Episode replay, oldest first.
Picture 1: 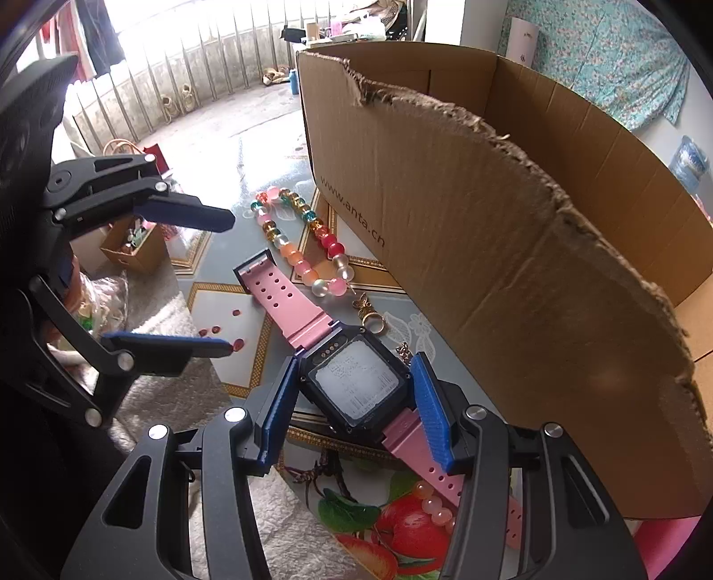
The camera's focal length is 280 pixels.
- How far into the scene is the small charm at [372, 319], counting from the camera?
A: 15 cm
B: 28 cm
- A
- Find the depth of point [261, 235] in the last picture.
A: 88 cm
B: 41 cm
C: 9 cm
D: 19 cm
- D
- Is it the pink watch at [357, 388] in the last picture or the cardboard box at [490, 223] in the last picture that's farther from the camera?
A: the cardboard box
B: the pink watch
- B
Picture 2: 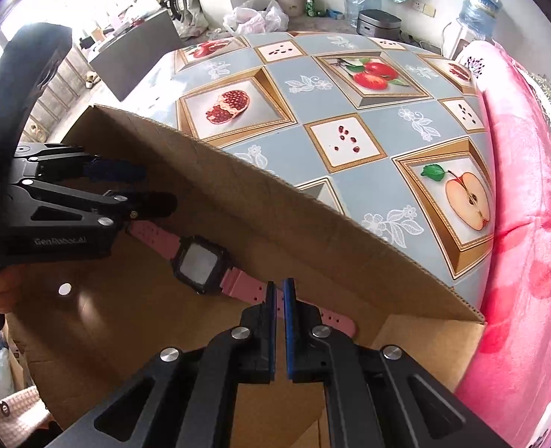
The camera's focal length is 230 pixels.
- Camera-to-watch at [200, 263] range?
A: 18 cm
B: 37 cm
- A
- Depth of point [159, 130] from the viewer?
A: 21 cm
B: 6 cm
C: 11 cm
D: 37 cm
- C
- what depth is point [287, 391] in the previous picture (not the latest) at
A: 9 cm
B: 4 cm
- A
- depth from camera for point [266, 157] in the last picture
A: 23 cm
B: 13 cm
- A
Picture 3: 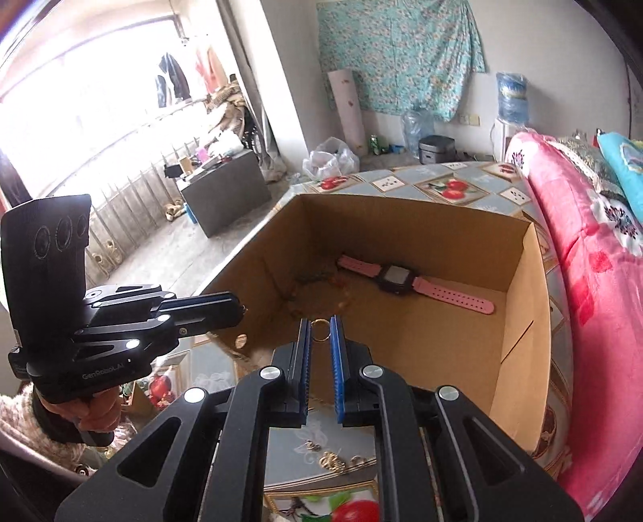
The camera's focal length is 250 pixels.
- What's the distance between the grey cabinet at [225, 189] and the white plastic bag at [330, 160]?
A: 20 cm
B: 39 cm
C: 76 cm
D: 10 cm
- C
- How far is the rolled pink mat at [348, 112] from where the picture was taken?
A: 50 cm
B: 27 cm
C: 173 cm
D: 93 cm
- C
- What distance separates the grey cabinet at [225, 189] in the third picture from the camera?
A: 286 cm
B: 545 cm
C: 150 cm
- C
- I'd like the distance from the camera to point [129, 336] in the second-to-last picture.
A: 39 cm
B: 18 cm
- B
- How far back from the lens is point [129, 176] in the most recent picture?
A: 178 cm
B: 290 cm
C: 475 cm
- A
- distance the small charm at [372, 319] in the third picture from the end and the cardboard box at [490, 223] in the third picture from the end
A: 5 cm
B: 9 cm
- B
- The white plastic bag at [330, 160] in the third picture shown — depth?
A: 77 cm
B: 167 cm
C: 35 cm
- B
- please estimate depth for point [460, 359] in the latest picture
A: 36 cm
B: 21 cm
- B
